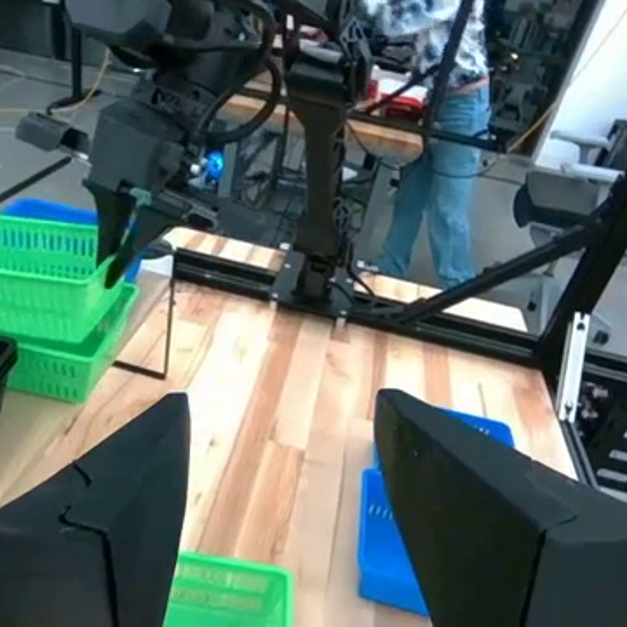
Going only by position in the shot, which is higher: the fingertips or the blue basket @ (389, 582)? the fingertips
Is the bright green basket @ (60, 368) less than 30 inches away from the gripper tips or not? yes
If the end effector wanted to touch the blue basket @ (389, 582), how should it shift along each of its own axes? right: 4.8 inches, then down: 12.4 inches, then forward: 10.7 inches
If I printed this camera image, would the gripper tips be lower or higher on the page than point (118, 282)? lower
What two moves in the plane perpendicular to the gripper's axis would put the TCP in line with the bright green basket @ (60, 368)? left: 5.4 inches, then down: 4.7 inches
